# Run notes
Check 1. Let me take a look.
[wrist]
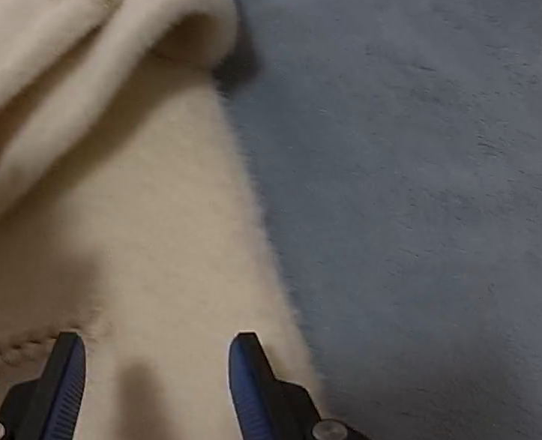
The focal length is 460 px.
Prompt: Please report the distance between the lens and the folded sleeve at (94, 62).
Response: The z-distance from the camera to the folded sleeve at (94, 62) is 185 mm.

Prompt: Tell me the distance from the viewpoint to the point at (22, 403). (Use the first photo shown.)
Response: The z-distance from the camera to the point at (22, 403) is 78 mm.

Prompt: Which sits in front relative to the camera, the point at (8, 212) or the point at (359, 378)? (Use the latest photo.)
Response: For the point at (8, 212) versus the point at (359, 378), closer to the camera is the point at (359, 378).

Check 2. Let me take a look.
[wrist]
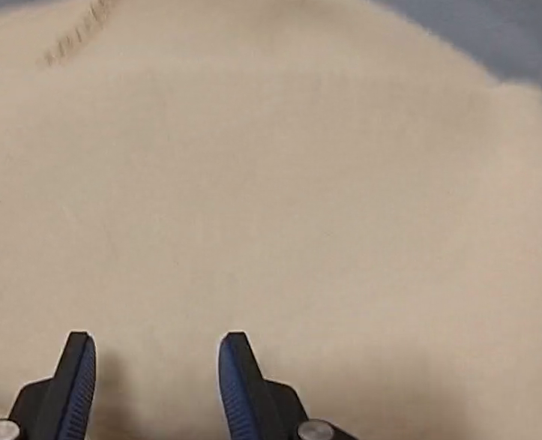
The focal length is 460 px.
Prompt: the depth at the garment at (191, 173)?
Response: The camera is separated from the garment at (191, 173) by 176 mm.

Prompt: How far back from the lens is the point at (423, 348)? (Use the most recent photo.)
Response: Measured from the camera, the point at (423, 348) is 138 mm away.

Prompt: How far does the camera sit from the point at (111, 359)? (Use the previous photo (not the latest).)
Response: The point at (111, 359) lies at roughly 147 mm from the camera.

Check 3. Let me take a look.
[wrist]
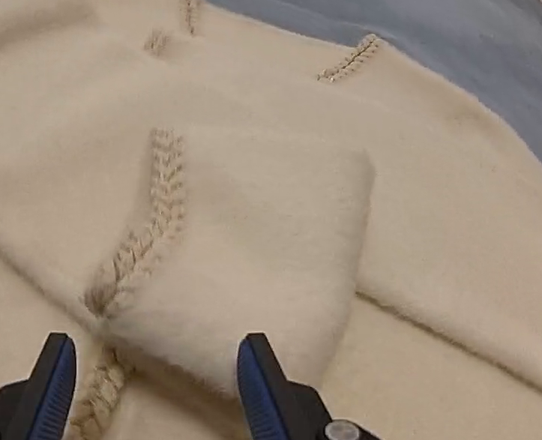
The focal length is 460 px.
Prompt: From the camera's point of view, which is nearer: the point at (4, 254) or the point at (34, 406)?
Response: In the depth comparison of the point at (4, 254) and the point at (34, 406), the closer one is the point at (34, 406).

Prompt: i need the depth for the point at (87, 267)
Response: The point at (87, 267) appears at a camera distance of 191 mm.

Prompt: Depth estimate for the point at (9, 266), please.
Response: The estimated depth of the point at (9, 266) from the camera is 188 mm.

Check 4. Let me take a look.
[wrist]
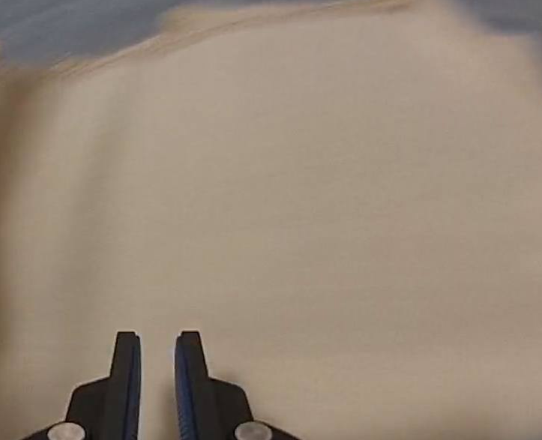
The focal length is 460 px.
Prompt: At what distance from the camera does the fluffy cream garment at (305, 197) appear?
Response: The distance from the camera to the fluffy cream garment at (305, 197) is 202 mm.

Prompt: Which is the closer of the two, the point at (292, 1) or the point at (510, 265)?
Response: Of the point at (292, 1) and the point at (510, 265), nearest the camera position is the point at (510, 265).

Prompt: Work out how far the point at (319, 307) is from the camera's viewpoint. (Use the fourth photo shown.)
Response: The camera depth at the point at (319, 307) is 164 mm.

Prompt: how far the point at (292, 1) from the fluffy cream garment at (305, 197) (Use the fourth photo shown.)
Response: The Euclidean distance from the point at (292, 1) to the fluffy cream garment at (305, 197) measures 226 mm.

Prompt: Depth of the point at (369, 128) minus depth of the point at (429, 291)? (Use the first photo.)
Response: The point at (369, 128) is more remote from the camera than the point at (429, 291) by 35 mm.

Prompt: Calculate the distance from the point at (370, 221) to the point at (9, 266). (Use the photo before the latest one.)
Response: The real-world distance between the point at (370, 221) and the point at (9, 266) is approximately 195 mm.

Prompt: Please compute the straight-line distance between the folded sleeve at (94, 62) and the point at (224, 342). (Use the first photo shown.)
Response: distance from the folded sleeve at (94, 62) to the point at (224, 342) is roughly 133 mm

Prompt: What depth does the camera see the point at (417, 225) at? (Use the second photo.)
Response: From the lens, the point at (417, 225) is about 163 mm away.

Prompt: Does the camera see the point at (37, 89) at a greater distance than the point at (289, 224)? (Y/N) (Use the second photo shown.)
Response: Y

